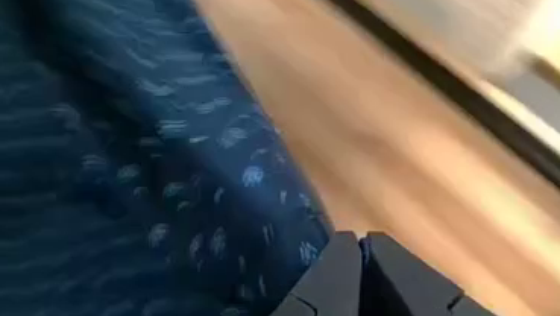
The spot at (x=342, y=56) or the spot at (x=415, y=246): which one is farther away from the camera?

The spot at (x=342, y=56)

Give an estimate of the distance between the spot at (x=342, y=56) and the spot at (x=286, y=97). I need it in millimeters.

Around 70 mm

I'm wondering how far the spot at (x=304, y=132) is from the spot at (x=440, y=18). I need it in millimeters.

Around 160 mm

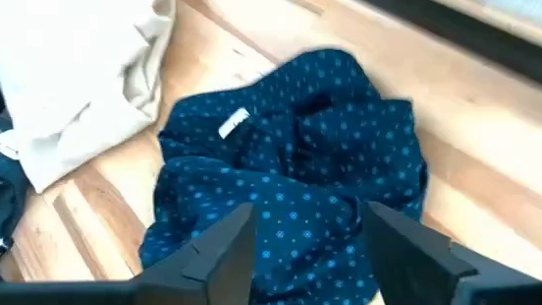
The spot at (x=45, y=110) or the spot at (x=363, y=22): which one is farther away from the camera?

The spot at (x=45, y=110)

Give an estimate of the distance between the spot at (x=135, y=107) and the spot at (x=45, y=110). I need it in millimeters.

Around 105 mm

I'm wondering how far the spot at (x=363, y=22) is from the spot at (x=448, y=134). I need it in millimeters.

Around 127 mm

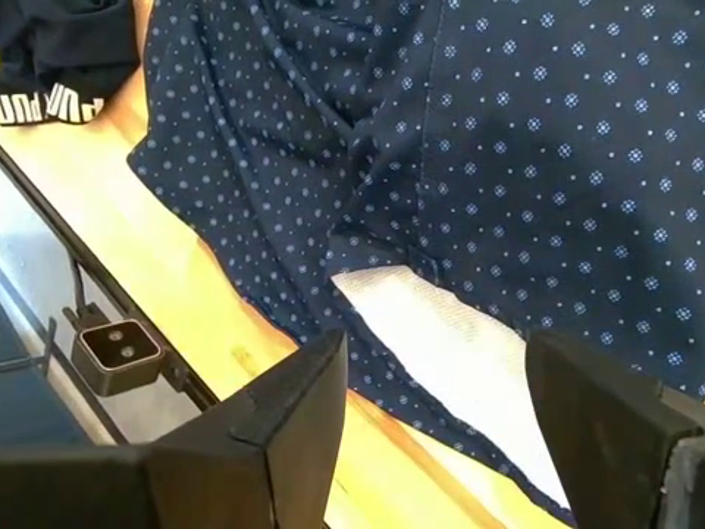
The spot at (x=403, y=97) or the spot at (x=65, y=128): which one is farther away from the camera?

The spot at (x=65, y=128)

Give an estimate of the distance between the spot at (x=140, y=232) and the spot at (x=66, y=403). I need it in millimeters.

Around 2224 mm

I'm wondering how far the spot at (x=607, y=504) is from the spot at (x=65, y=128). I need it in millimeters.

Around 499 mm

